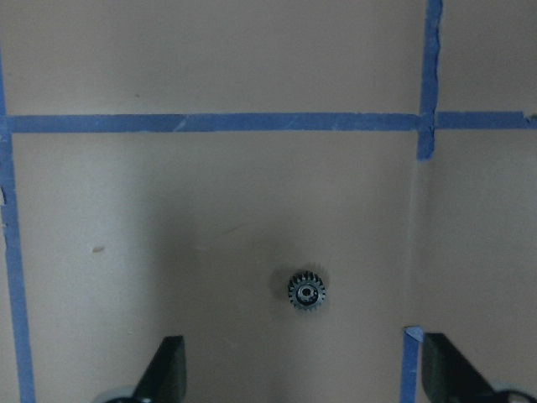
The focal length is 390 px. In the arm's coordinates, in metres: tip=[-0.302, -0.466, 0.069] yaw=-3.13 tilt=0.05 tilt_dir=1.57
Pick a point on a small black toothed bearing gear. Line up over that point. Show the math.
Small black toothed bearing gear: pixel (306, 289)
Going straight down, the gripper lands at: (291, 280)
Offset right in the picture ≈ 0.009 m
Offset up in the picture ≈ -0.006 m
Picture right, in the arm's axes = (cos(yaw), sin(yaw)) = (cos(-3.13), sin(-3.13)) = (-1.000, -0.012)
Picture up, in the arm's axes = (-sin(yaw), cos(yaw)) = (0.012, -1.000)
Move = offset right · picture right + offset up · picture up = 0.009 · (-1.000, -0.012) + (-0.006) · (0.012, -1.000) = (-0.009, 0.006) m
Target = tip + move = (-0.302, -0.466) + (-0.009, 0.006) = (-0.311, -0.460) m
Length of the move = √((-0.009)² + 0.006²) = 0.011 m
Lined up to begin with (within 0.02 m)? 0.011 < 0.02, so yes
